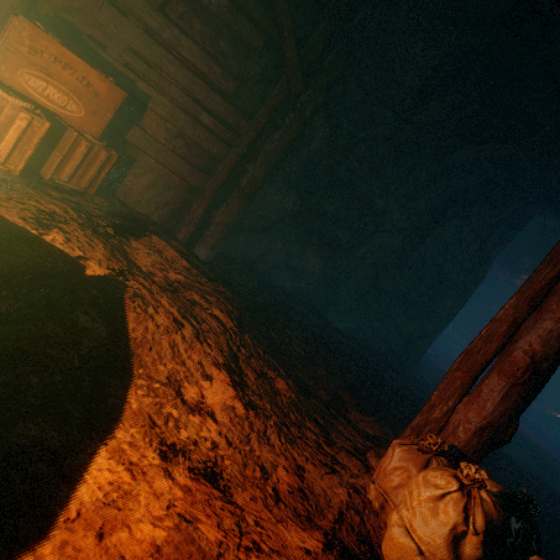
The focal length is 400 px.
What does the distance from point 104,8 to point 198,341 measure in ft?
14.4

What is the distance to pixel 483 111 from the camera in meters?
6.00

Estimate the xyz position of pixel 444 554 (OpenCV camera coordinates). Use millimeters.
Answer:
(875, 1450, 2151)

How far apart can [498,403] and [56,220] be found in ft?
11.9

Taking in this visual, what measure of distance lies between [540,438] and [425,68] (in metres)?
17.7

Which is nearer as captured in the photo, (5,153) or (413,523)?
(413,523)

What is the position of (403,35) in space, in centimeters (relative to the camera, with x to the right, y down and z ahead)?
(188, -373, 579)

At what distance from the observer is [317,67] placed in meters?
5.65

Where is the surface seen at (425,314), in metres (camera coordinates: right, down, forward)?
(3.18, 0.73, 8.58)

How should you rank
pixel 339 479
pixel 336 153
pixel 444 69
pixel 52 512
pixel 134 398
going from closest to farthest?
pixel 52 512 → pixel 134 398 → pixel 339 479 → pixel 444 69 → pixel 336 153

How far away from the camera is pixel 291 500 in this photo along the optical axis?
2370 millimetres

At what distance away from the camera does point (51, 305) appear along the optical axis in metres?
2.39

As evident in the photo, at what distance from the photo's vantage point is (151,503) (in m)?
1.75

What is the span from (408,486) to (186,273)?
2917 mm

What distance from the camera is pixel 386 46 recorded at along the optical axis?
603 centimetres

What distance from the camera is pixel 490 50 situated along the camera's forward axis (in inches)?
196

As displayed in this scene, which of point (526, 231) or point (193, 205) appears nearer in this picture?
point (193, 205)

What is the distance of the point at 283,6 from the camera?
492cm

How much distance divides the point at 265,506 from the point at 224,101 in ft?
16.5

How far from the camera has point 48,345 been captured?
7.06 ft

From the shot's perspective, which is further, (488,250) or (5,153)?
(488,250)

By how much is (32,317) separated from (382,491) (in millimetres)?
2480

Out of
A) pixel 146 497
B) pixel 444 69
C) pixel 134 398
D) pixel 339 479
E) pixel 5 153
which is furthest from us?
pixel 444 69
